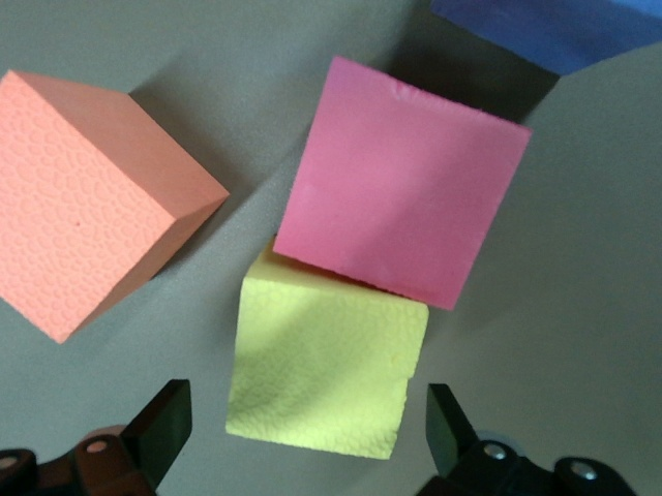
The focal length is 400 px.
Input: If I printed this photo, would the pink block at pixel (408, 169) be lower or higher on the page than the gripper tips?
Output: higher
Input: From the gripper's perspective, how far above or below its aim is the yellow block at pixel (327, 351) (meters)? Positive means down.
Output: -0.034
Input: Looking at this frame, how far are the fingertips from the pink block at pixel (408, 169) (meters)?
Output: 0.104
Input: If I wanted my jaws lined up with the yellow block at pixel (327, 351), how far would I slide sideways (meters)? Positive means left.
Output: -0.008
